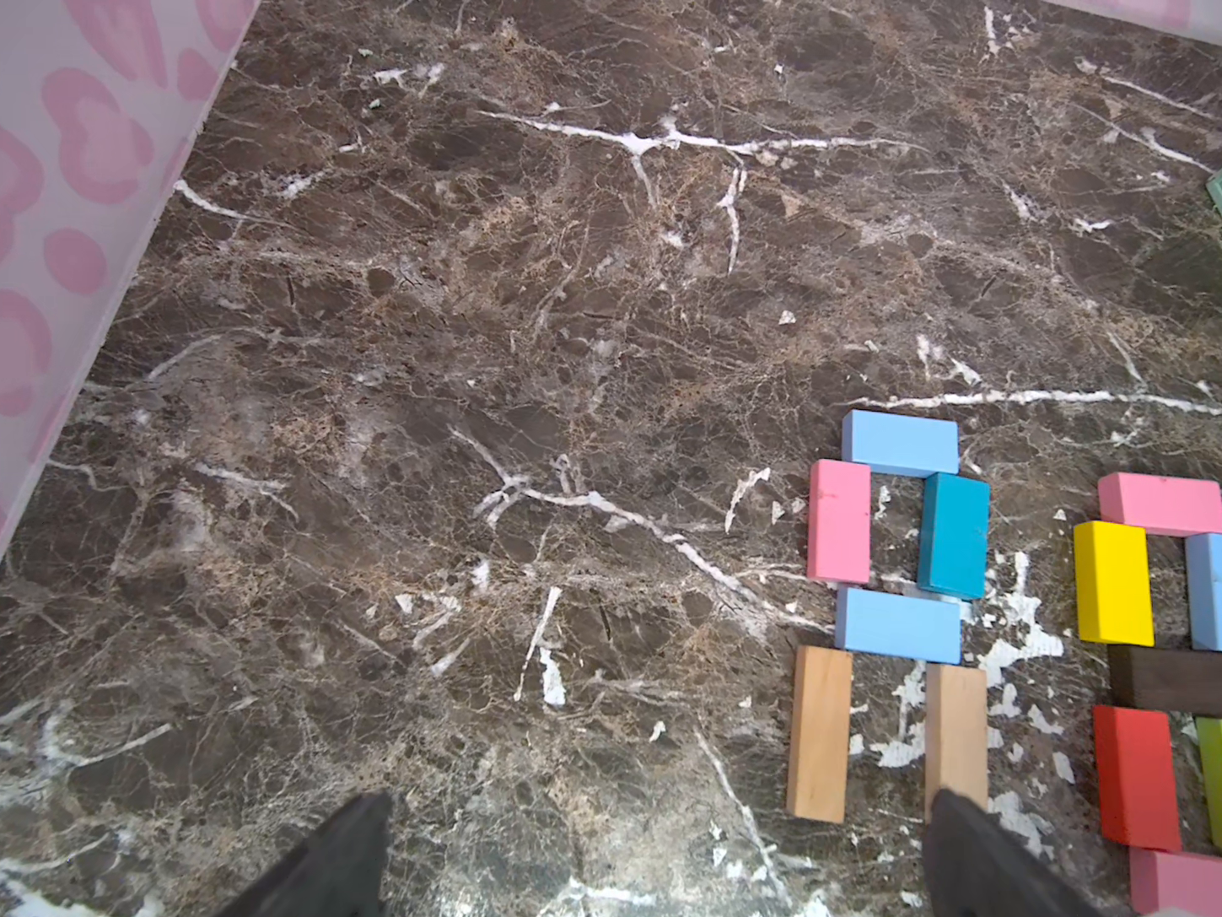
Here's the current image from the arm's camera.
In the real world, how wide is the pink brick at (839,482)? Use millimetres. Around 33 millimetres
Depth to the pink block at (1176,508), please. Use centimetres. Around 31.5 centimetres
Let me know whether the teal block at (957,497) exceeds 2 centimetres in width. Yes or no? Yes
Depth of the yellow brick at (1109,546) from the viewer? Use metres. Around 0.307 metres
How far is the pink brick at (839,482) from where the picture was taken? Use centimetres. Around 30.4 centimetres
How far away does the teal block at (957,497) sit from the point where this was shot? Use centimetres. Around 30.7 centimetres
